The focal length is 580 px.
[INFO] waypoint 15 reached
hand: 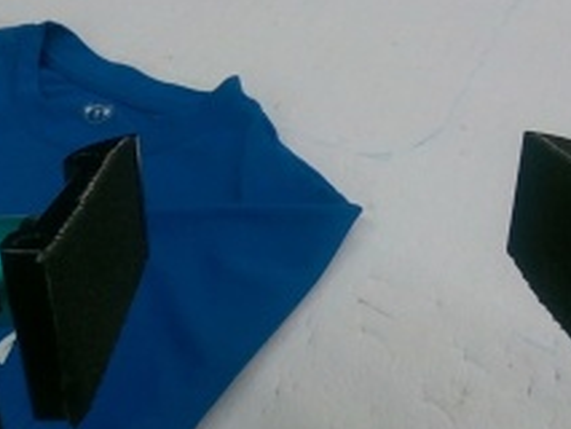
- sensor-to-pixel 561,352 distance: 19 cm
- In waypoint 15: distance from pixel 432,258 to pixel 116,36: 23 cm
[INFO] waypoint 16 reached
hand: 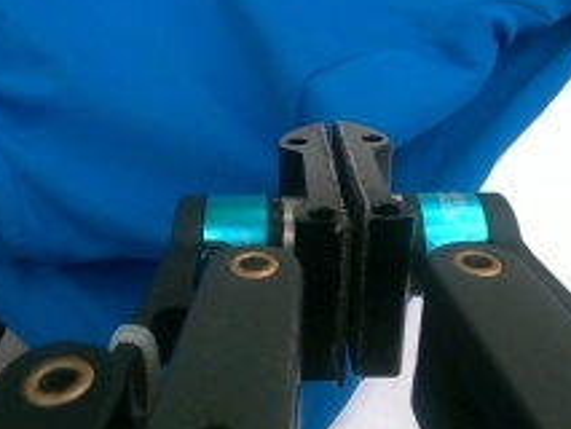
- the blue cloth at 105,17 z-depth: 20 cm
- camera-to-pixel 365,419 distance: 14 cm
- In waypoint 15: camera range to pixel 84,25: 34 cm
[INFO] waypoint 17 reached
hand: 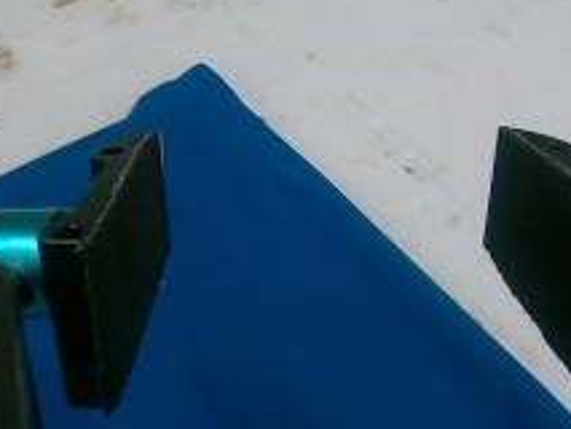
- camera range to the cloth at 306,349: 21 cm
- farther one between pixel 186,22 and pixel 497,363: pixel 186,22
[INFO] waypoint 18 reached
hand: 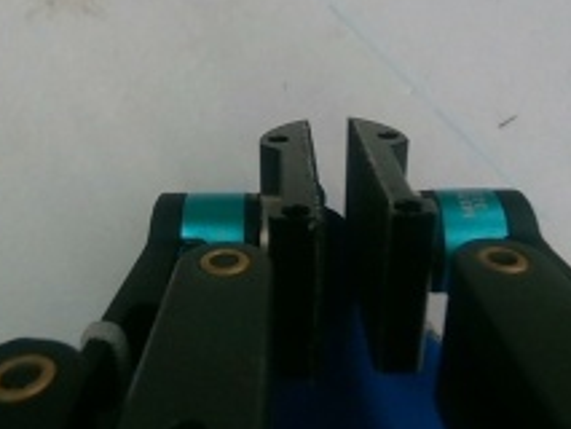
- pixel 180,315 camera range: 6 cm
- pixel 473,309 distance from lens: 7 cm
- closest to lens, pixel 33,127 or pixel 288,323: pixel 288,323
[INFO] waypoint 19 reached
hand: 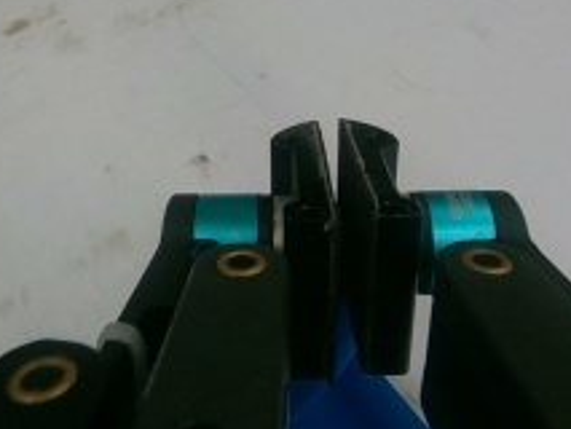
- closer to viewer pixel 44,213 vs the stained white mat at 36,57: pixel 44,213
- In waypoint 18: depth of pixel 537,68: 15 cm
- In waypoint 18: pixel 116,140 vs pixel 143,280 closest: pixel 143,280
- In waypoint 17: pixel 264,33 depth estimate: 33 cm
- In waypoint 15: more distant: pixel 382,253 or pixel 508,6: pixel 508,6
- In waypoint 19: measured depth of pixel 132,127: 28 cm
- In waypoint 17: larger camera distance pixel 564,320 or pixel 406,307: pixel 406,307
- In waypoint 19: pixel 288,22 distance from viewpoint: 31 cm
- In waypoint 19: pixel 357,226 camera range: 9 cm
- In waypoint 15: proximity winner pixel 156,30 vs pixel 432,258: pixel 432,258
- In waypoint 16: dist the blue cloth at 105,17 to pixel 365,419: 15 cm
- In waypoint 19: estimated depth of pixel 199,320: 6 cm
